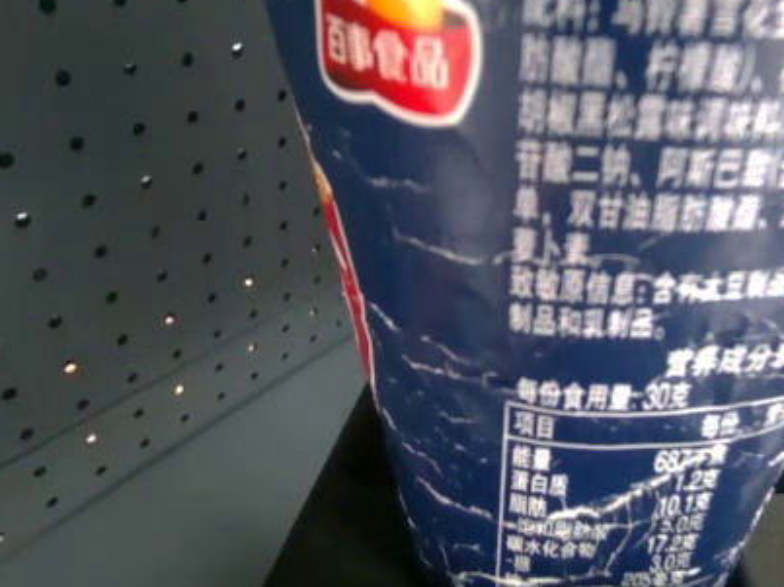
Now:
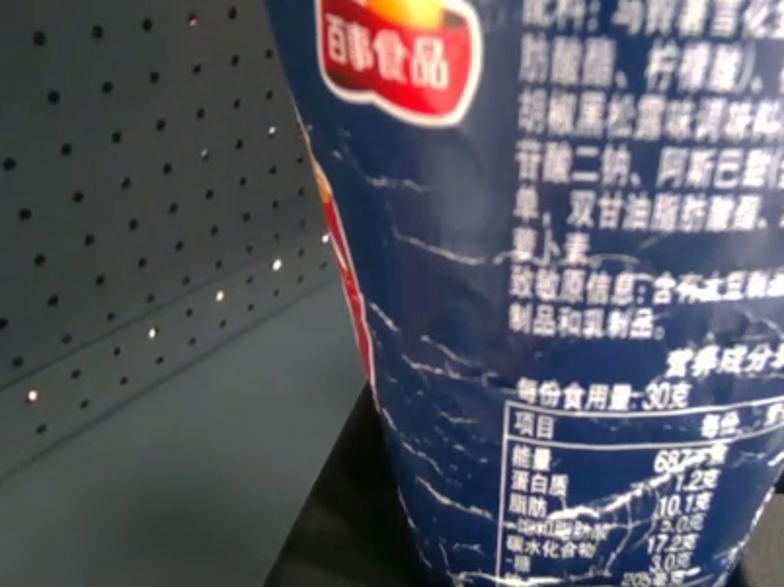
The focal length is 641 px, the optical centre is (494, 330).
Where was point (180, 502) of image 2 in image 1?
[238, 551]
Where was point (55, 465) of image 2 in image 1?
[111, 508]
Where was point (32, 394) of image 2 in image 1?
[91, 438]
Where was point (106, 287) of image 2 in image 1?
[173, 325]
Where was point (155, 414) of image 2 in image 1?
[212, 453]
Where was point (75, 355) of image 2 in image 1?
[137, 396]
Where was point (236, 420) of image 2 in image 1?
[295, 460]
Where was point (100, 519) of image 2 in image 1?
[157, 569]
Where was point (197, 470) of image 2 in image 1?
[256, 516]
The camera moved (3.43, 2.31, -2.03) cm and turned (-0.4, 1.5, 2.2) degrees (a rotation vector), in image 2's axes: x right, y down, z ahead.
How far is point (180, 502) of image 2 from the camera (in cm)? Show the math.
Same point in image 1: (238, 551)
Lens distortion: small
With the camera's turn undone = (238, 551) rotated by (0.4, -1.5, -2.2) degrees = (228, 558)
Disparity in y = 558 − 502 = 56 px
Pixels from centre = 558 − 330 = 228 px
Depth = (focal length × move down − pixels from centre × move ahead) ÷ disparity = (641 × 2.31 − 228 × (-2.03)) ÷ 56 = (1480.71 − (-462.84)) ÷ 56 = 1943.55 ÷ 56 = 34.7 cm
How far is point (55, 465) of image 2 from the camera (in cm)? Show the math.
Same point in image 1: (111, 508)
Lens distortion: small
With the camera's turn undone = (111, 508) rotated by (0.4, -1.5, -2.2) degrees = (96, 521)
Disparity in y = 521 − 465 = 56 px
Pixels from centre = 521 − 330 = 191 px
Depth = (focal length × move down − pixels from centre × move ahead) ÷ disparity = (641 × 2.31 − 191 × (-2.03)) ÷ 56 = (1480.71 − (-387.73)) ÷ 56 = 1868.44 ÷ 56 = 33.4 cm
